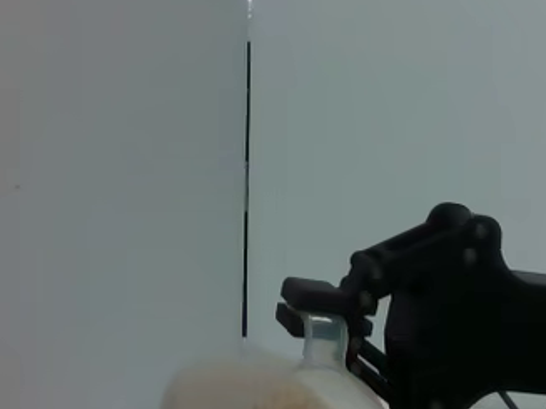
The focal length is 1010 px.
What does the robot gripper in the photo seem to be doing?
Gripping a translucent, neck-like part
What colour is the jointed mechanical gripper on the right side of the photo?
Black
how far away is pixel (x=59, y=106) from the camera in this shot
In m, please. Reply in plain English.
Relative to the camera, pixel (x=59, y=106) sits at a depth of 0.650 m.
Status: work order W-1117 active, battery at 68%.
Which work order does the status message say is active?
W-1117
depth of pixel (x=201, y=109)
In m, please. Reply in plain English.
Pixel (x=201, y=109) is at a depth of 0.819 m.
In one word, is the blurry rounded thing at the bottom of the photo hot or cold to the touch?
Can't tell; a photo doesn't show temperature.
Is the pale panelled wall located at (x=35, y=156) or is pixel (x=336, y=84) the farther one from the camera? Reply in plain English.
Comparing pixel (x=336, y=84) and the pale panelled wall located at (x=35, y=156), the more distant object is pixel (x=336, y=84).
